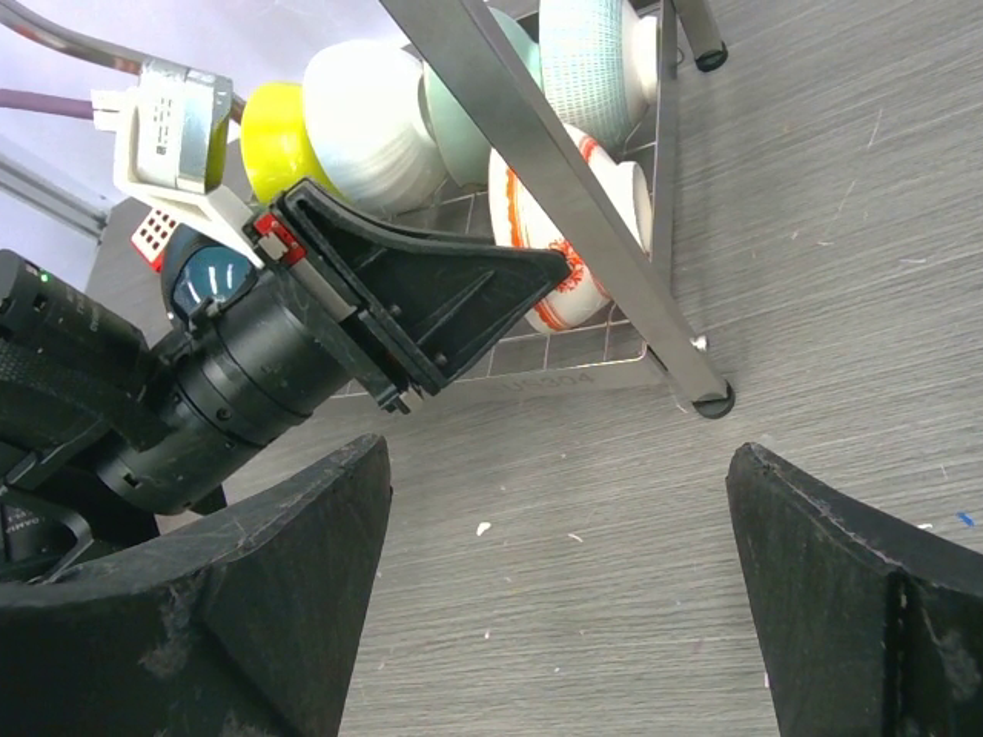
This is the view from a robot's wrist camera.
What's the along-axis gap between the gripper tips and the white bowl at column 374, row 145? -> 30.5 centimeters
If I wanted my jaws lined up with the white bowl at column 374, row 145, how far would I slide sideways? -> 12.3 centimeters to the left
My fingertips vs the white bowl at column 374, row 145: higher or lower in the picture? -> lower
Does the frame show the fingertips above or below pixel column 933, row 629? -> above
